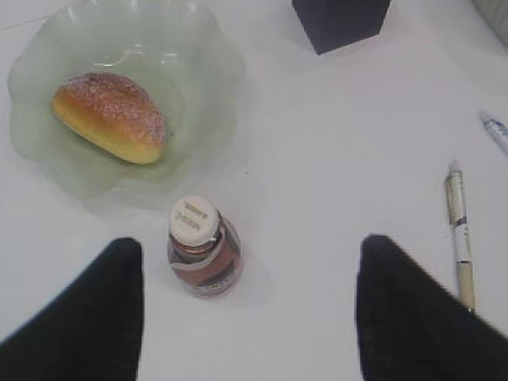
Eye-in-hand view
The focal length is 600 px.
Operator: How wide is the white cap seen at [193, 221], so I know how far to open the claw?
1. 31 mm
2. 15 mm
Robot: 1
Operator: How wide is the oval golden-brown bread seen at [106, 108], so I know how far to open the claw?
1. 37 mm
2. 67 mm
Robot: 2
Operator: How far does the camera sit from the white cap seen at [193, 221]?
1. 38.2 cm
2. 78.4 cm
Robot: 1
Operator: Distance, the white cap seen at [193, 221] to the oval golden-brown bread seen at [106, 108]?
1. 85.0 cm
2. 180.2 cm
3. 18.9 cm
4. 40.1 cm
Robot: 3
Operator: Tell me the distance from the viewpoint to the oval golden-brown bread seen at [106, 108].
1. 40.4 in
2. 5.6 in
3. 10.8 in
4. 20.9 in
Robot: 4
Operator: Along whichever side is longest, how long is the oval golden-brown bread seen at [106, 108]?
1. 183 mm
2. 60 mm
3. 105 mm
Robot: 3
